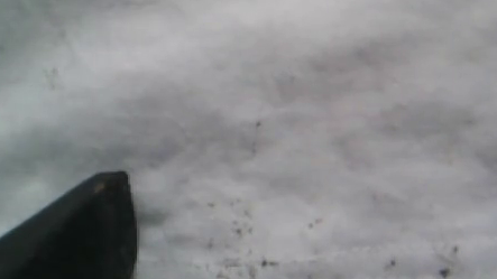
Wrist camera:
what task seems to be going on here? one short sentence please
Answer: it's hard to tell, but the gripper seems to be held close to a pale, mottled surface.
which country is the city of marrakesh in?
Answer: morocco
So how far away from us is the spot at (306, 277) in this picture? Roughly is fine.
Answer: 5 inches
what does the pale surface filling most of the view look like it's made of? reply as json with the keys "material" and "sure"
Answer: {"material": "unclear, maybe fabric or stone", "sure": false}
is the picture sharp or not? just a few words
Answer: not sharp, rather blurry
